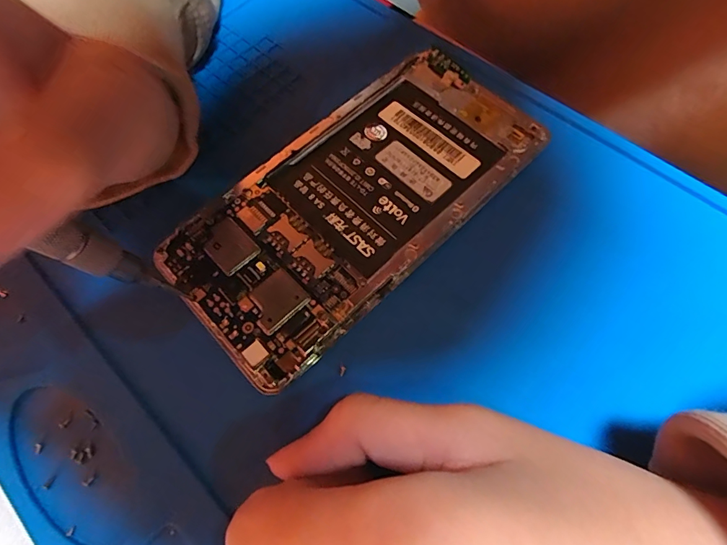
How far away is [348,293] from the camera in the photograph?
13.5 centimetres

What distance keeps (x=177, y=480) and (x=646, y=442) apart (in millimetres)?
134

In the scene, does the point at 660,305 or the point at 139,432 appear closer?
the point at 139,432

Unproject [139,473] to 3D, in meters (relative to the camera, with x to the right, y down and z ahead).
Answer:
(-0.065, 0.059, 0.122)

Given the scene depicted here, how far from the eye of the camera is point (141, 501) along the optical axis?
0.119 meters

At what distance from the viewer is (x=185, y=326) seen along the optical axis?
0.453 feet

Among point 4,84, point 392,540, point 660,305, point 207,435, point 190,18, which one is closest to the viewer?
point 392,540

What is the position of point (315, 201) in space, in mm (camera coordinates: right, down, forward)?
(-18, -26, 154)

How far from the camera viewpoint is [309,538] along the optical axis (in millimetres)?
74

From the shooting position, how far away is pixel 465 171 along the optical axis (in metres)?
0.156

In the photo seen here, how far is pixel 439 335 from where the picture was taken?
136 mm

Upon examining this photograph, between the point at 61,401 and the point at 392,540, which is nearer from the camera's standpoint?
the point at 392,540

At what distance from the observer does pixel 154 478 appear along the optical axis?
4.75 inches

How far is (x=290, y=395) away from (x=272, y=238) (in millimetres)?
53

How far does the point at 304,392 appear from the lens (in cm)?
12.9

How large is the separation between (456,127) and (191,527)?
6.32 inches

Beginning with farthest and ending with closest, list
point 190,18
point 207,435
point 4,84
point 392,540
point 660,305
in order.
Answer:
point 190,18
point 660,305
point 207,435
point 4,84
point 392,540

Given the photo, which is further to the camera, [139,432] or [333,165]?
[333,165]

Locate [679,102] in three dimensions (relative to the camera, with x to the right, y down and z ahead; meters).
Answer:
(0.149, -0.080, 0.197)

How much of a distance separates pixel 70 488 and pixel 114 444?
1.6 cm

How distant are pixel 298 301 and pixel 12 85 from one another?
0.086m

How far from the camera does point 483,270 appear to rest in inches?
5.77

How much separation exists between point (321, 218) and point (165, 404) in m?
0.079
